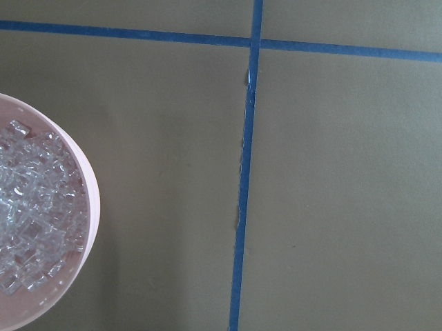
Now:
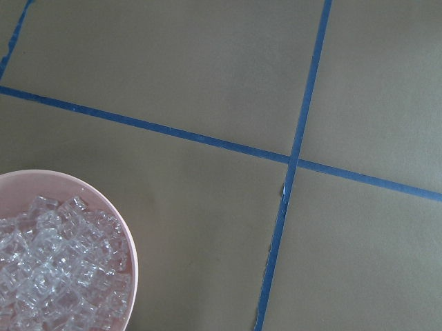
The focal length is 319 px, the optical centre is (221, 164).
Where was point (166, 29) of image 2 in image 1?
out of view
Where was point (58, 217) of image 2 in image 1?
[0, 147]
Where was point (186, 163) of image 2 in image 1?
[134, 66]
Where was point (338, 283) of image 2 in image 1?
[319, 167]
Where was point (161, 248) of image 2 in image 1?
[126, 163]
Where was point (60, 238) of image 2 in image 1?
[4, 167]
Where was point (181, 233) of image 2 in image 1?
[144, 144]
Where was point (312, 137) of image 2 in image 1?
[273, 11]
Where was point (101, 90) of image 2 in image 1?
out of view
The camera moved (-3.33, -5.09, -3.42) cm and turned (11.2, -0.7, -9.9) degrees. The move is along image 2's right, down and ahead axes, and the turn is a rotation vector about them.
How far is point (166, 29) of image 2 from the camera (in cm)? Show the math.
In image 1: out of view, so can't triangulate
Depth by eye ≈ 43.9 cm
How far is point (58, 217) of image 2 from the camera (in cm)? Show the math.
In image 1: (0, 147)
Lens distortion: small
Without the rotation = (0, 147) rotated by (-11.2, 0.7, 9.9) degrees = (7, 172)
Disparity in x = 7 - 58 = -51 px
Pixels from centre = 7 - 221 = -214 px
Depth = (focal length × move right - pixels from centre × move ahead) / disparity = (319 × (-3.33) - (-214) × (-3.42)) / (-51) = (-1062.27 - 731.88) / (-51) = -1794.15 / (-51) = 35.2 cm
